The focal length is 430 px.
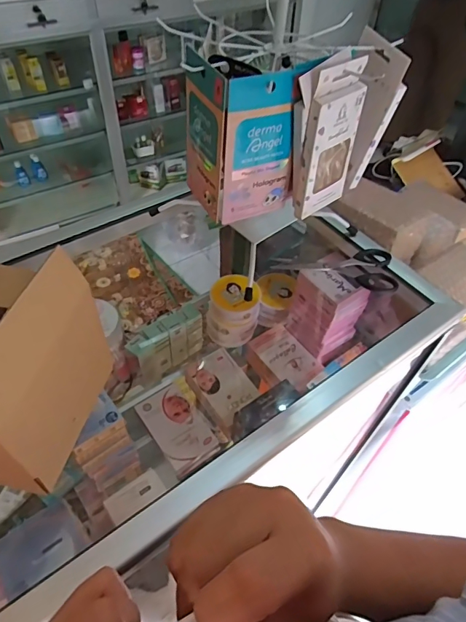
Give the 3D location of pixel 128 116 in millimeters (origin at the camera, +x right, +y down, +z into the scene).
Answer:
(-435, -811, 1786)

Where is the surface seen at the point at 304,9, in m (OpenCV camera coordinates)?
(0.330, -1.385, 1.972)

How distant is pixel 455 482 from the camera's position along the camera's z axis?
1517mm

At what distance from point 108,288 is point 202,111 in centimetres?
150.2

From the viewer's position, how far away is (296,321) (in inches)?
26.02

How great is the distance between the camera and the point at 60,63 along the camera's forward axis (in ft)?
5.177

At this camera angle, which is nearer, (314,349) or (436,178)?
(314,349)

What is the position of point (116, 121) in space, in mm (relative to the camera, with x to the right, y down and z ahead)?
(-462, -750, 1697)

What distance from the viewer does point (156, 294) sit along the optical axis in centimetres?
182.8

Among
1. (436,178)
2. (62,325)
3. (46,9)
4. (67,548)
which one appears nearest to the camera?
(62,325)

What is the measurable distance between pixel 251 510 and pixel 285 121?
1.091ft

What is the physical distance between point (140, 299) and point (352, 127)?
4.874 ft

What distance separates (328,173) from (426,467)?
4.648 ft

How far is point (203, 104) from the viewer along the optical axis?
0.387 metres

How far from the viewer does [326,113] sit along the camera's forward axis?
37.8 centimetres

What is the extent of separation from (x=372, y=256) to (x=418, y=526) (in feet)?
4.526

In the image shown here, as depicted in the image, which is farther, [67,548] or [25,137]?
[25,137]

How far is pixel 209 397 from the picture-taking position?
622 mm

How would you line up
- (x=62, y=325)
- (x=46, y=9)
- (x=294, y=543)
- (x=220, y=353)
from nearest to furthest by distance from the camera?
(x=294, y=543) < (x=62, y=325) < (x=220, y=353) < (x=46, y=9)

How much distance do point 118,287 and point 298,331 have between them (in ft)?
4.240

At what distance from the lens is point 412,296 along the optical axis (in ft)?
1.723

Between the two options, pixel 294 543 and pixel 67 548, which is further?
pixel 67 548

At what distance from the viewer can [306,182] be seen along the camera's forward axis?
1.389ft
